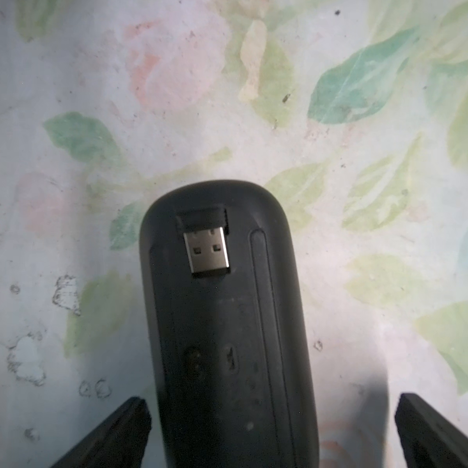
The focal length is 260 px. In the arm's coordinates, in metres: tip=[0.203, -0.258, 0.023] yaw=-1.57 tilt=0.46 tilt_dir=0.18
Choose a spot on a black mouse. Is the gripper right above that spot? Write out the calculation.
Black mouse: pixel (231, 344)
Where the gripper would land: (273, 398)
Error right in the image ≈ -0.012 m
Error up in the image ≈ 0.023 m
Image right, in the arm's axes = (cos(yaw), sin(yaw)) = (cos(-1.57), sin(-1.57)) = (0.001, -1.000)
Image up, in the arm's axes = (-sin(yaw), cos(yaw)) = (1.000, 0.001)
Move = error right × image right + error up × image up = -0.012 × (0.001, -1.000) + 0.023 × (1.000, 0.001) = (0.023, 0.012) m
Goal = tip + move = (0.203, -0.258) + (0.023, 0.012) = (0.226, -0.246) m
Distance to move = √(0.023² + 0.012²) = 0.026 m
Lined up (within 0.02 m)? 0.026 ≥ 0.02, so no
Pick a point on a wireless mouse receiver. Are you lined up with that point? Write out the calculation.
Wireless mouse receiver: pixel (208, 251)
Where the gripper would land: (273, 398)
Error right in the image ≈ -0.019 m
Error up in the image ≈ 0.050 m
Image right, in the arm's axes = (cos(yaw), sin(yaw)) = (cos(-1.57), sin(-1.57)) = (0.001, -1.000)
Image up, in the arm's axes = (-sin(yaw), cos(yaw)) = (1.000, 0.001)
Move = error right × image right + error up × image up = -0.019 × (0.001, -1.000) + 0.050 × (1.000, 0.001) = (0.050, 0.019) m
Goal = tip + move = (0.203, -0.258) + (0.050, 0.019) = (0.253, -0.239) m
Distance to move = √(0.050² + 0.019²) = 0.053 m
Lined up (within 0.02 m)? 0.053 ≥ 0.02, so no
